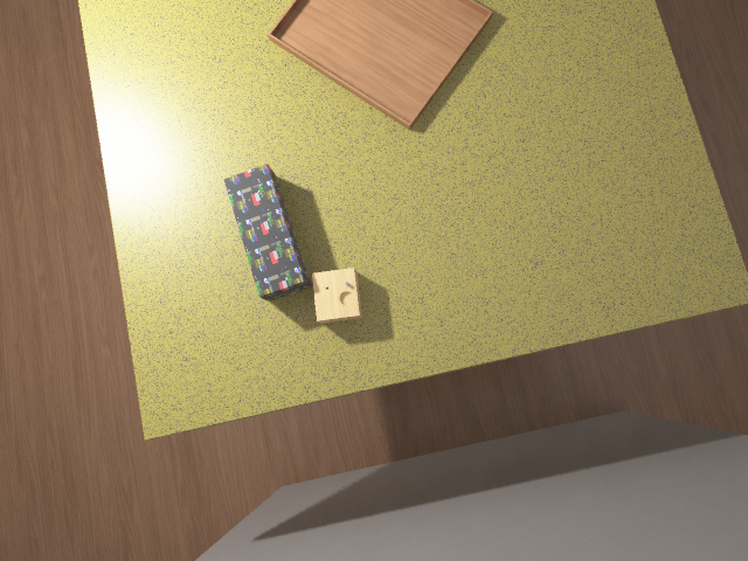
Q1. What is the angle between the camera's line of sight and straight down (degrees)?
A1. ~10 deg.

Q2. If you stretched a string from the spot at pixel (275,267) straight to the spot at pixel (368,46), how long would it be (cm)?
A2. ~42.9 cm.

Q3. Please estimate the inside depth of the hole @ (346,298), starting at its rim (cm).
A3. ~0.5 cm.

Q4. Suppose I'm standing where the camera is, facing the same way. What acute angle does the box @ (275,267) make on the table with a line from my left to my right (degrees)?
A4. ~71 deg.

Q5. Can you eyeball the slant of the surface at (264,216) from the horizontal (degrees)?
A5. ~0 deg.

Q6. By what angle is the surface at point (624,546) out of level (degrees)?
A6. ~90 deg.

